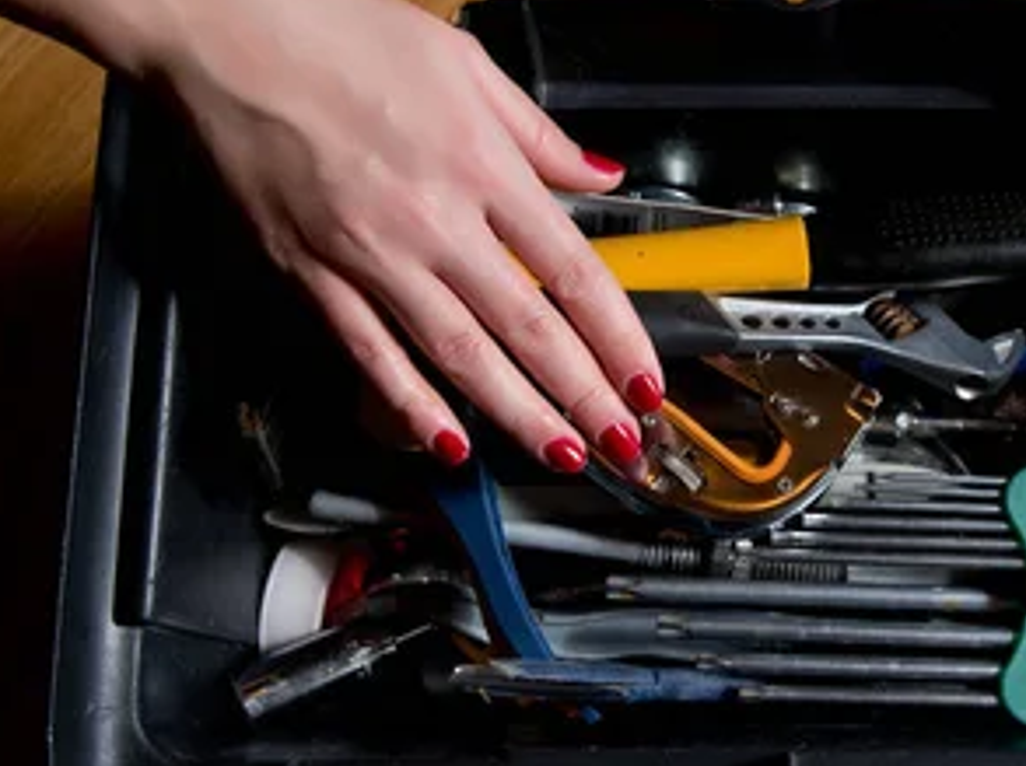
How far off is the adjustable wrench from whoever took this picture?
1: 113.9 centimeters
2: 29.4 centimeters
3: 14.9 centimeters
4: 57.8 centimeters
4
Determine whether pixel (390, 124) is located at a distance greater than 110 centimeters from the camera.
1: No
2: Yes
1
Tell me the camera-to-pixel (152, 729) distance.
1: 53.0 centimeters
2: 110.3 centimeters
1
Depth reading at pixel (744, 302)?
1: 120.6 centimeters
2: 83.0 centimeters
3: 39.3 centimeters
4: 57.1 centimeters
4
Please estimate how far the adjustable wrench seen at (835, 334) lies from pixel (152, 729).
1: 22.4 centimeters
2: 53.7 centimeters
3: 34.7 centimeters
1
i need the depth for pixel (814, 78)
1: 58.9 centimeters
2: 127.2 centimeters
1
